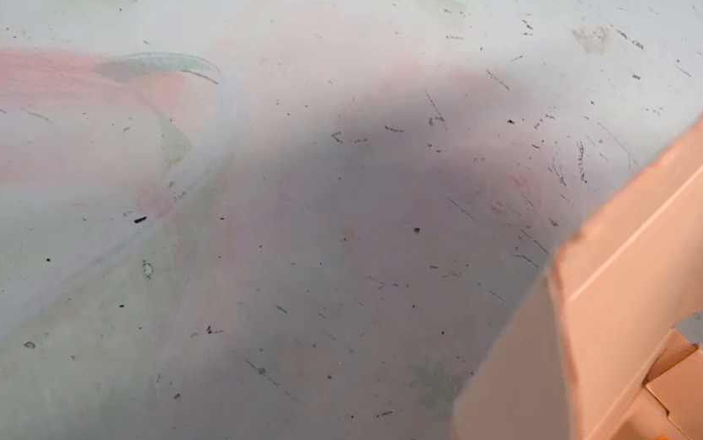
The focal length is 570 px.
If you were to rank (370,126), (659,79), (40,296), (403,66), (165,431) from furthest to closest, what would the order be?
(659,79)
(403,66)
(370,126)
(40,296)
(165,431)

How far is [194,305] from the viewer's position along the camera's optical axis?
0.811 feet

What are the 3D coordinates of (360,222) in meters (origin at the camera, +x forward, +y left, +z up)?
(0.276, -0.006, -0.003)

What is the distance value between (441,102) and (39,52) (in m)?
0.197

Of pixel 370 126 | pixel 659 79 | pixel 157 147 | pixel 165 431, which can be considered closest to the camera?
pixel 165 431

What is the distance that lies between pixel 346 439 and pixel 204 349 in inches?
2.60

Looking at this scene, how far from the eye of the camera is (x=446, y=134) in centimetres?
31.4

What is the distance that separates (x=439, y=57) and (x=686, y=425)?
0.233m

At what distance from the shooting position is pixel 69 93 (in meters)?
0.302

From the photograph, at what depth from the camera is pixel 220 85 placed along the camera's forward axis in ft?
1.034

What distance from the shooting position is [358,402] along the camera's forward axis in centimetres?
22.8

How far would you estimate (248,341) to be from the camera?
240mm

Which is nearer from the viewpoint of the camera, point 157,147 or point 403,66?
point 157,147

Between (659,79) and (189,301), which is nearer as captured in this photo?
(189,301)

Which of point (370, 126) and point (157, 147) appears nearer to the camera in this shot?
point (157, 147)

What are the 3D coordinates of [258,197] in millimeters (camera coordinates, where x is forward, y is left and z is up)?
(279, 41, 8)

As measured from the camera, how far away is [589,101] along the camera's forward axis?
34.2 centimetres

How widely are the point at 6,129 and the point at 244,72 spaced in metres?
0.106

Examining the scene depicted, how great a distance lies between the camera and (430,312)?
254 mm

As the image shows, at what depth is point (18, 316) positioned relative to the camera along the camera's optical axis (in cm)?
24.0

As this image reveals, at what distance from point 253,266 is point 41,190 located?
0.092 metres

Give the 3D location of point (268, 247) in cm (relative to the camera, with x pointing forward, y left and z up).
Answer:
(26.5, 3.5, -1.3)

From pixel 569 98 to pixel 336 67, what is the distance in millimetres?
142
